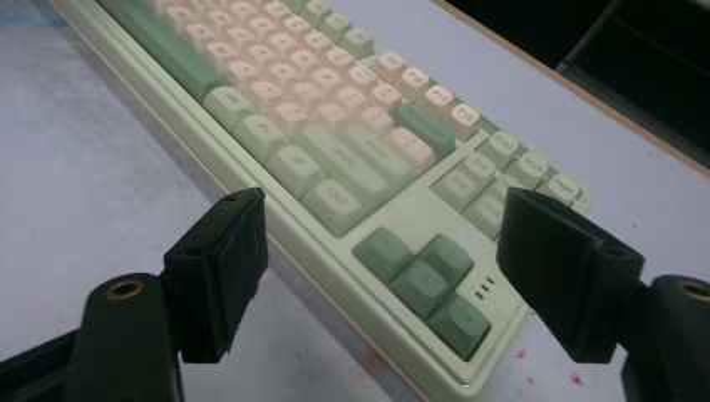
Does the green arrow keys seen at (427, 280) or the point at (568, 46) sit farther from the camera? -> The point at (568, 46).
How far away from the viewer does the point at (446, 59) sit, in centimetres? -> 35 cm.
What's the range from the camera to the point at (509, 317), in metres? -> 0.14 m.
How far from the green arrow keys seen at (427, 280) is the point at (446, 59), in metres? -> 0.27 m.
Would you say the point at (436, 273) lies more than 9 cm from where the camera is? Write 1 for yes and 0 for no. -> 1
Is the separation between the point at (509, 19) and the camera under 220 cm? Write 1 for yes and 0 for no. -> 1
